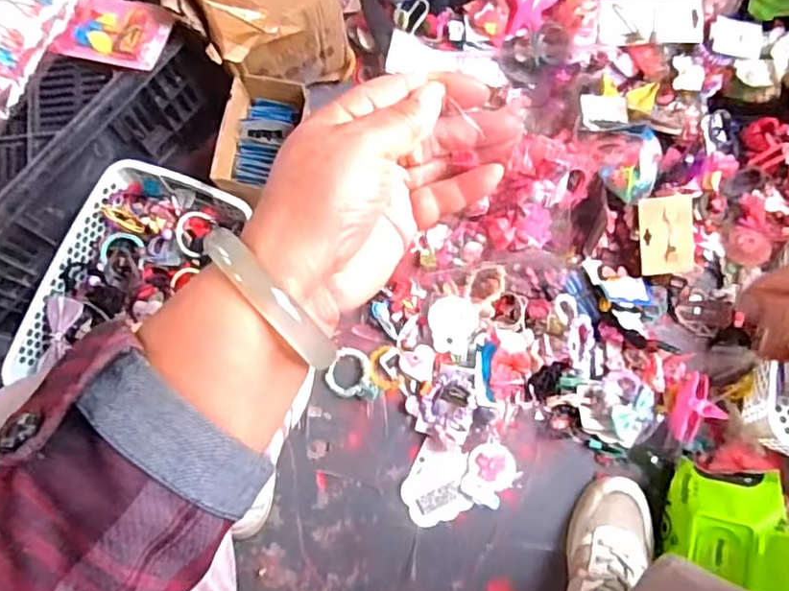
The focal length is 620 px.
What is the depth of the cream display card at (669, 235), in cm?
77.4
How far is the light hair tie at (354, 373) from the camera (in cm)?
77.2
